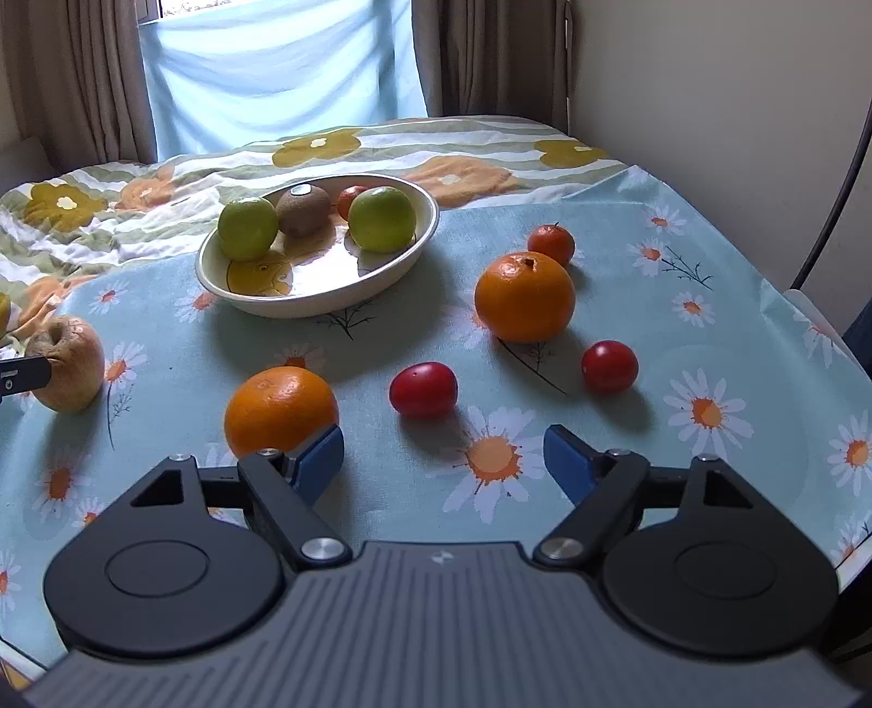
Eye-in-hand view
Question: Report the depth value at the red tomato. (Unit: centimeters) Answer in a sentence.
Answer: The red tomato is at a depth of 20.3cm.

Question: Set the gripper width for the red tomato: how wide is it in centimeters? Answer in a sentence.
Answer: To fit around the red tomato, the fingers should spread 3.6cm.

